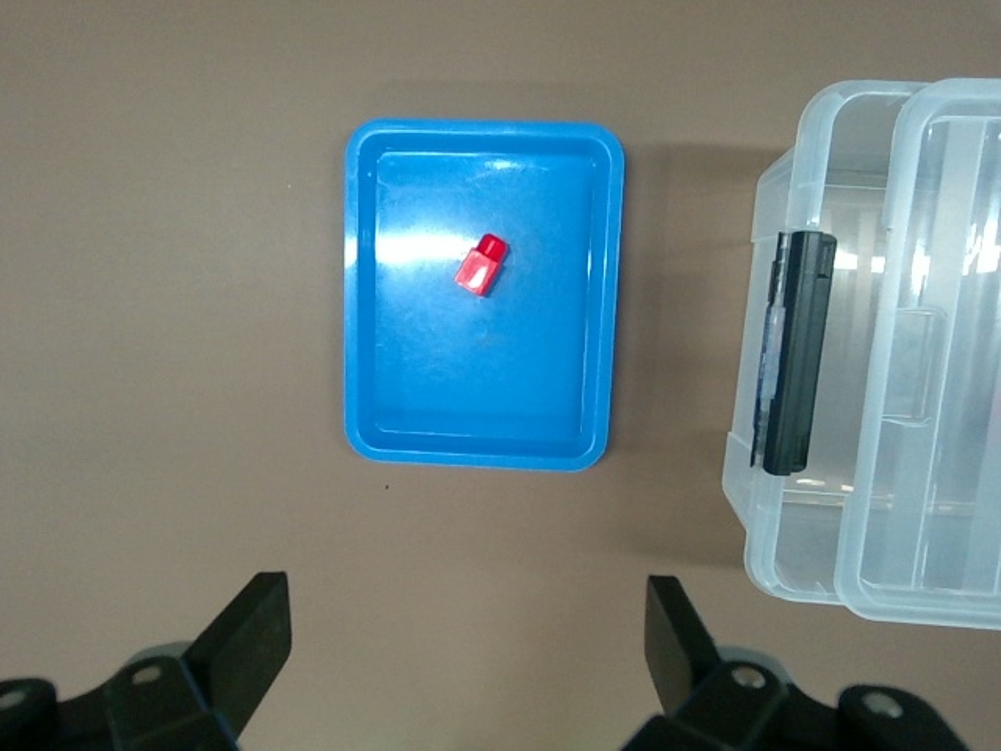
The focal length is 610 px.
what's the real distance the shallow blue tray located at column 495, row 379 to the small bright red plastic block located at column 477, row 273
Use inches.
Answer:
4.4 inches.
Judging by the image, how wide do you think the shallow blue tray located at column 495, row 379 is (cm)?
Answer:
26.4 centimeters.
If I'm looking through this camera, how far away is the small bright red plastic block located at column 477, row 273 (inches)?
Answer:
22.8 inches.
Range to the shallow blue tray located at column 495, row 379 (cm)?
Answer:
62.6 centimeters.
